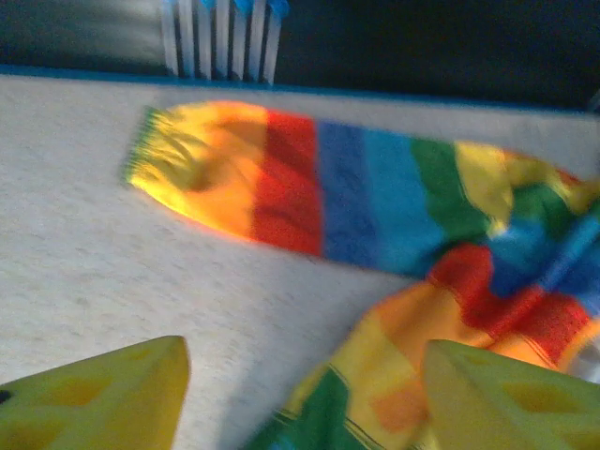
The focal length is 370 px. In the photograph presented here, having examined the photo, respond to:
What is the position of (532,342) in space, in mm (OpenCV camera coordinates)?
(166, 85, 259)

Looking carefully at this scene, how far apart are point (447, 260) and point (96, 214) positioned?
28.0cm

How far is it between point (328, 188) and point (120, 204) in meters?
0.18

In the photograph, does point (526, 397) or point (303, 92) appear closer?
point (526, 397)

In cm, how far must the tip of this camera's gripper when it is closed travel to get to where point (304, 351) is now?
17.1

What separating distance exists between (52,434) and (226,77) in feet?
1.40

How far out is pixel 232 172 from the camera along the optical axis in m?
0.32

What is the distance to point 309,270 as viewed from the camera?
0.961 ft

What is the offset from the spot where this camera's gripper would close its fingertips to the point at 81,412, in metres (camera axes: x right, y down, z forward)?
(-0.038, -0.003, -0.033)

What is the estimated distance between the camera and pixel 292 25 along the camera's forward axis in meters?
0.39

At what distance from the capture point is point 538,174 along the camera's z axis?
385mm

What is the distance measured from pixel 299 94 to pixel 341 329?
28.5 cm

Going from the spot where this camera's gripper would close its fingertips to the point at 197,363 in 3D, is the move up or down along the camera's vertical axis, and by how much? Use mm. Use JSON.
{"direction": "down", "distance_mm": 57}

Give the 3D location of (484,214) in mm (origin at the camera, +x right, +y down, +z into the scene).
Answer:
(173, -10, 340)

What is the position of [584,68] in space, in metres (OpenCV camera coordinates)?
(0.388, -0.212, 0.493)

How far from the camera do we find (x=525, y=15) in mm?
420

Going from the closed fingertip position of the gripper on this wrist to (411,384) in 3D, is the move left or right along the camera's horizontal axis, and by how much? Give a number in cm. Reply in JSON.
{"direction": "right", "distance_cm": 7.2}

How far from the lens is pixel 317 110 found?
1.372 feet

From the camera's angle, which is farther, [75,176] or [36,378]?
[75,176]

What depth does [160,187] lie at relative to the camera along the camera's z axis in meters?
0.30

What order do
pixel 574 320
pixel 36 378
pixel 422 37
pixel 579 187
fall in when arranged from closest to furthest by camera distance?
1. pixel 36 378
2. pixel 574 320
3. pixel 579 187
4. pixel 422 37

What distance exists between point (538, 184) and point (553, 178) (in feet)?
0.07

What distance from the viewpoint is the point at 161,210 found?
11.77 inches

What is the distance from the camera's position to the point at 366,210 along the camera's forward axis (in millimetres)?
338

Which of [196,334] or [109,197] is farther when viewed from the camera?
[109,197]

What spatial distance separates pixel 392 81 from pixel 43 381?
1.577 feet

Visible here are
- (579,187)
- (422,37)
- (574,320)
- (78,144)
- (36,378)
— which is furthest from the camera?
(422,37)
